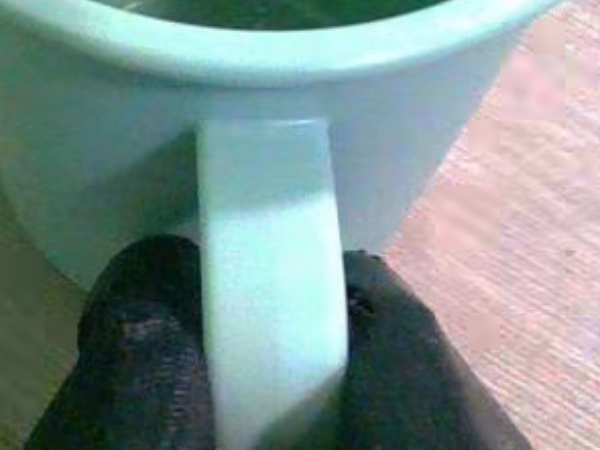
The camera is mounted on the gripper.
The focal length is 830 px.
Input: Tell me the distance from the camera to the surface at (147, 416).
Output: ~2.4 inches
Input: Camera distance of the surface at (182, 373)?
Output: ~2.6 inches
Input: Which is the closer of the two, the surface at (550, 170) or the surface at (169, 424)?
Output: The surface at (169, 424)
Input: Quick check: how far is the surface at (147, 416) from the surface at (163, 141)?
Output: ~1.2 inches
Input: More than 4 inches between the camera and the surface at (340, 49)?
Output: No
Input: What distance is the surface at (324, 330) from the camera at?
Output: ~2.7 inches
Input: Is the surface at (163, 141) nearer than 2 inches to the camera or not?
Output: No
